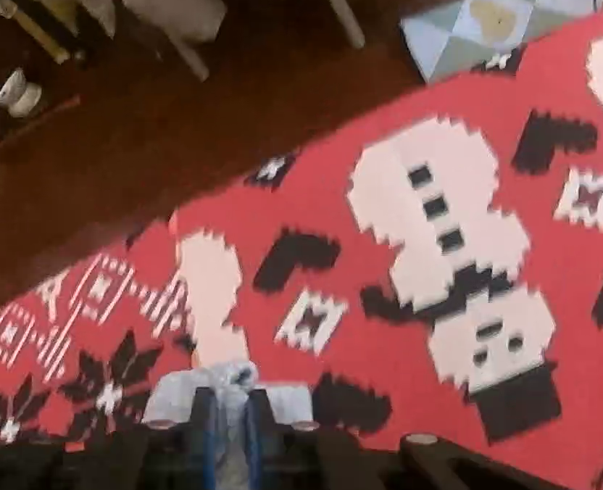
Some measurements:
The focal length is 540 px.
depth of the dark wooden floor at pixel x=75, y=169	122 cm
the red snowman-patterned cloth at pixel x=576, y=300 depth	18 cm
farther item, the point at x=101, y=304 vs the patterned mat at pixel x=488, y=17	the patterned mat at pixel x=488, y=17
3D distance between the dark wooden floor at pixel x=75, y=169 and the red snowman-patterned cloth at pixel x=576, y=300	124 cm
spatial distance the patterned mat at pixel x=488, y=17 to the point at x=314, y=34	36 cm
straight-line distance the point at x=101, y=304 to the point at x=90, y=59	132 cm
closer to viewer the point at x=314, y=34 vs the point at x=559, y=293	the point at x=559, y=293
